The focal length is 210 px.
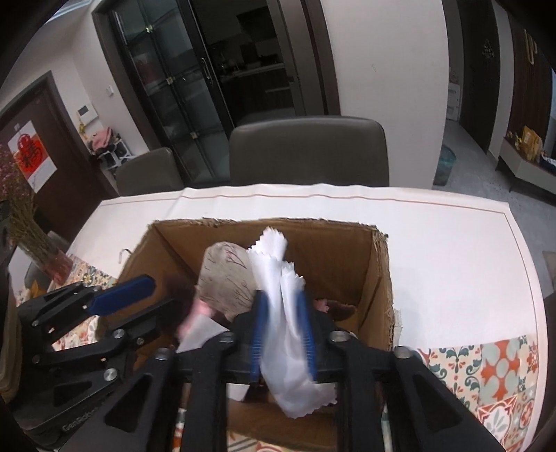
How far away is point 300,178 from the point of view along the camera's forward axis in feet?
1.515

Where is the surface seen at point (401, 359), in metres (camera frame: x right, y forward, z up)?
(0.045, 0.062, -0.045)

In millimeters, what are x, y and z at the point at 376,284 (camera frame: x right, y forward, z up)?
(67, 138, -32)

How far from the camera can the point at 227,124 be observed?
4.217ft

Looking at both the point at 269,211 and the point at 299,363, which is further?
the point at 269,211

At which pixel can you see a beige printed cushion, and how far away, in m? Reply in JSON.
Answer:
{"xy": [222, 274], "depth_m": 0.182}

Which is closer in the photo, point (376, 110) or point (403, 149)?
point (376, 110)

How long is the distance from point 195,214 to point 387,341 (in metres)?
0.450

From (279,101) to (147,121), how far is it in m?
2.005

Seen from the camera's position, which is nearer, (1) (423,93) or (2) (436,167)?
(1) (423,93)

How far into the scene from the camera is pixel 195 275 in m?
0.282

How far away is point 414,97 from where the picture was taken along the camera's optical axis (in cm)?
73.5

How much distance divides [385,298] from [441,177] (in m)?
1.656

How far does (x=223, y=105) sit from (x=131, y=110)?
85.6 centimetres

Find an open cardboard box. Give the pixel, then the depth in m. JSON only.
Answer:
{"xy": [264, 222], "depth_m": 0.171}

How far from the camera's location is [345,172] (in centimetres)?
41.8

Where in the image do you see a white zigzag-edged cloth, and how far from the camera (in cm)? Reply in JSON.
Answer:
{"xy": [278, 277], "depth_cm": 12.5}

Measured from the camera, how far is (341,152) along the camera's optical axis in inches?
15.83

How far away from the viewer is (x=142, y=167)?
57.5 cm

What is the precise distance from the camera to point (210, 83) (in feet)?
3.404
